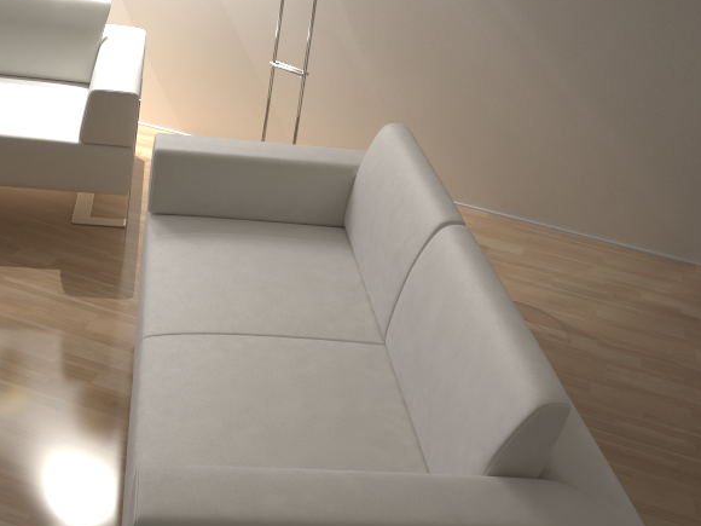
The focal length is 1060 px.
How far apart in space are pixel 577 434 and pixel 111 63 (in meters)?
2.38

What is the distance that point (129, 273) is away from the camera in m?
3.70

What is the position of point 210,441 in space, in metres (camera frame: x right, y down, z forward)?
(-0.29, 0.36, 2.30)

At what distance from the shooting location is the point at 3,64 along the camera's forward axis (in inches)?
161

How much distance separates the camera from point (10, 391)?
3020 mm

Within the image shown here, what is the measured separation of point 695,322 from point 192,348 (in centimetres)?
218

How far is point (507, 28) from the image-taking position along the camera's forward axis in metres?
4.34

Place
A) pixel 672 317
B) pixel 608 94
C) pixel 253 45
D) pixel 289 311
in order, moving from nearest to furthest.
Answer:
1. pixel 289 311
2. pixel 672 317
3. pixel 608 94
4. pixel 253 45

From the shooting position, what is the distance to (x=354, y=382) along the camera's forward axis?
258 centimetres

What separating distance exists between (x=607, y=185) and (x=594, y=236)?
0.77 ft

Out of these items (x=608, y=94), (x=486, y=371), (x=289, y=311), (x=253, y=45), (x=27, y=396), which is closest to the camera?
(x=486, y=371)

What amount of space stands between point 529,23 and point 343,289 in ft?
6.09

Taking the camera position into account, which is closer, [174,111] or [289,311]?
[289,311]

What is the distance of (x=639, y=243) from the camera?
14.9 feet

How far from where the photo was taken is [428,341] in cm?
245

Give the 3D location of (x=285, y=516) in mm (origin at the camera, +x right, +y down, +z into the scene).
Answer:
(-107, 403, 1860)

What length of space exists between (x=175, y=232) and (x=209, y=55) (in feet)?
5.99

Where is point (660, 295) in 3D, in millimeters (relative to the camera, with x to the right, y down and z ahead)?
(1184, 115, 4202)

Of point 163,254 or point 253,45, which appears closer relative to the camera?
point 163,254

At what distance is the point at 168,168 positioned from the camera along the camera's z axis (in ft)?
10.5

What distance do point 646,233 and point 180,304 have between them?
2427 millimetres

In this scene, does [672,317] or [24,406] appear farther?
[672,317]

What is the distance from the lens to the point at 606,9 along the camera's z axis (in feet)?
13.8
